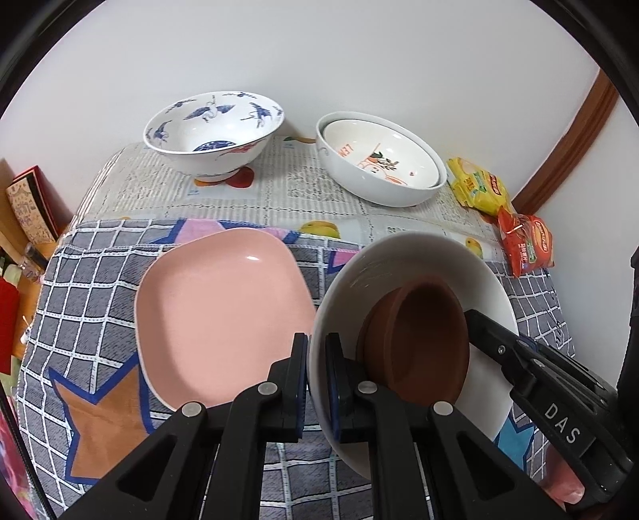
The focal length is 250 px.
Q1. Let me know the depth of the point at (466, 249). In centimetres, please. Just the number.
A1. 11.4

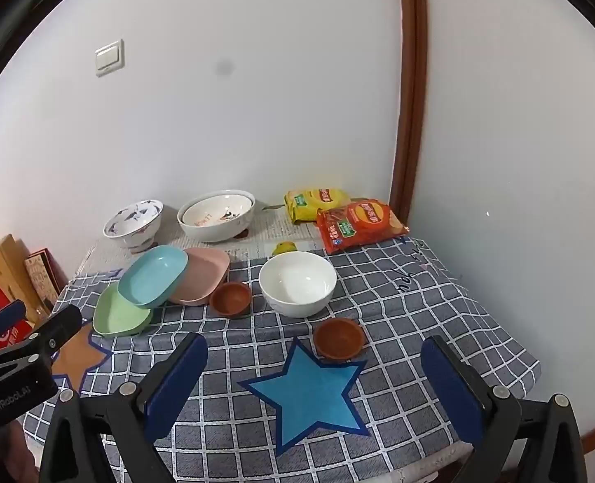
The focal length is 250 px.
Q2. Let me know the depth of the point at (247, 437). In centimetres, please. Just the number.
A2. 23.7

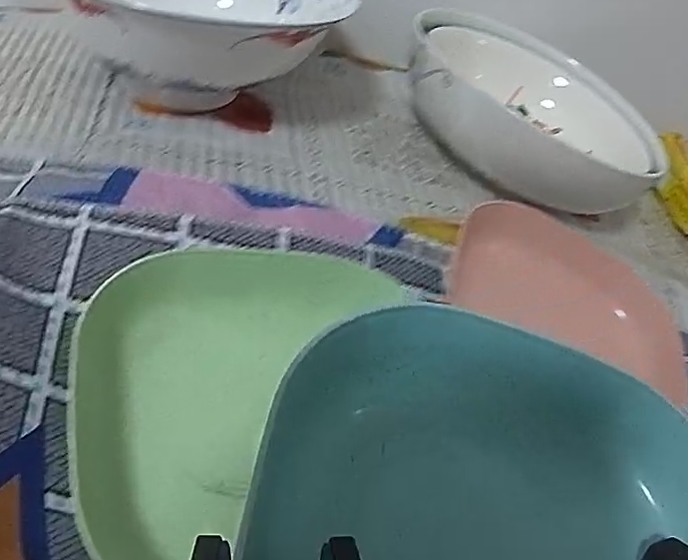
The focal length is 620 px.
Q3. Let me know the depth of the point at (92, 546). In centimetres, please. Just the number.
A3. 13.8

